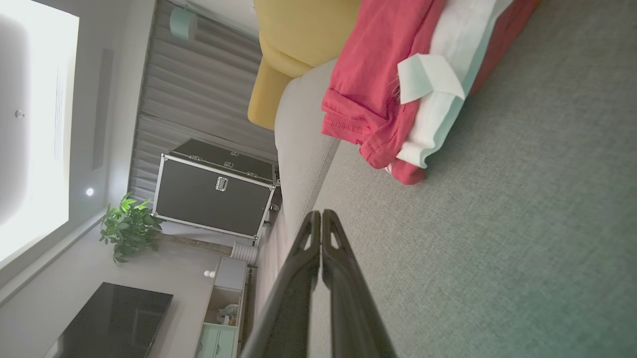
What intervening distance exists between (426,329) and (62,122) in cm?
362.0

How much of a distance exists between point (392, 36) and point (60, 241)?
4.106m

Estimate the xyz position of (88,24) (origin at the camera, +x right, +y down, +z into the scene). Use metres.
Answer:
(-2.266, -1.719, 2.252)

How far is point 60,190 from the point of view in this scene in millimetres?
2653

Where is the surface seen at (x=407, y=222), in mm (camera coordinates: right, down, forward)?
(66, 17, 182)

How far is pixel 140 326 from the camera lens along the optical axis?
2235 millimetres

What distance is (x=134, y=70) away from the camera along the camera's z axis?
2962 millimetres

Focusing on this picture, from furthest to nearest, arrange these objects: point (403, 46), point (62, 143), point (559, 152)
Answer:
point (62, 143), point (403, 46), point (559, 152)

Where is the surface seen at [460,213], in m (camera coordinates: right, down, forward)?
(0.085, 0.009, 0.146)

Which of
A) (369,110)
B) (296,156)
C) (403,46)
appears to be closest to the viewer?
(403,46)

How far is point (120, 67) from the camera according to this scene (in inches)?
115.02

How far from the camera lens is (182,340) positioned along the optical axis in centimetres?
235.3

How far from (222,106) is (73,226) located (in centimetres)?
246.9

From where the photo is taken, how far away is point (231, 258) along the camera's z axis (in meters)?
3.112

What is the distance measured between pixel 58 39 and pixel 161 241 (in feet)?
8.113

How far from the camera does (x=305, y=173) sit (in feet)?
2.146

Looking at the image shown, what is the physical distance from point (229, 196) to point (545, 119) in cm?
279.1

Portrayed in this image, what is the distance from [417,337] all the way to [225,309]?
2.992 m

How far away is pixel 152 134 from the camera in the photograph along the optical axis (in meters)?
3.341

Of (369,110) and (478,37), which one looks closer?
(478,37)

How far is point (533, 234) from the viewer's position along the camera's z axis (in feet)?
0.359

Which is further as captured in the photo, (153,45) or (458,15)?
(153,45)
